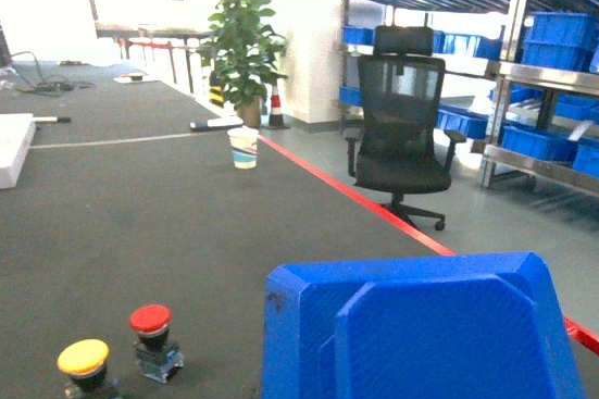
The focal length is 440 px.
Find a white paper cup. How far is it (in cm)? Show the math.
Pixel: (246, 147)
Endpoints: (242, 126), (242, 169)
Size in pixels = 169 - 126 = 43 px
Physical size ≈ 10.4 cm
Distance from the camera = focal length × physical size / size in pixels = 440 × 10.4 / 43 = 106.4 cm
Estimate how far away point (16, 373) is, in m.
0.461
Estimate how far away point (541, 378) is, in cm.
6.3
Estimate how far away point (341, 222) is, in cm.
85.8
